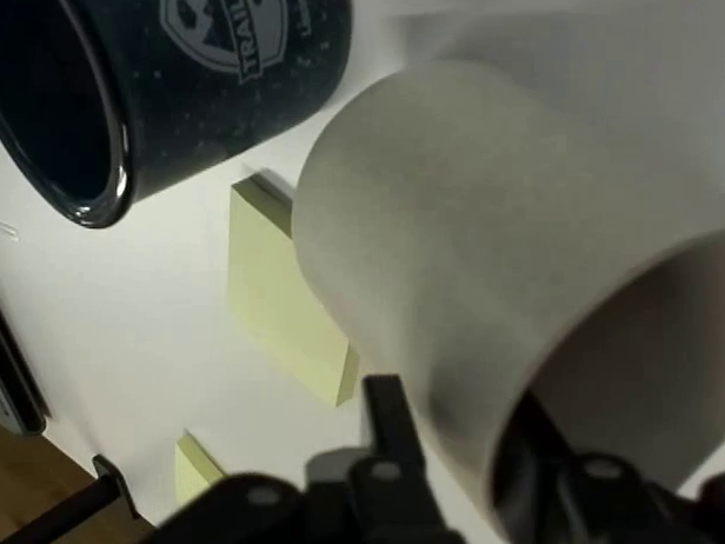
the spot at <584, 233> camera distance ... 15.0 centimeters.
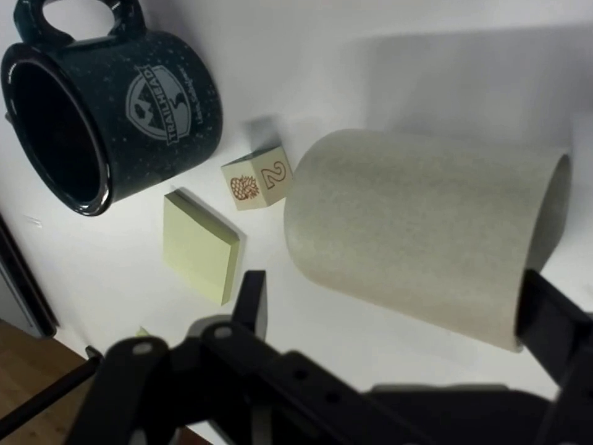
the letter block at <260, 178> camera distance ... 27.3 centimeters.
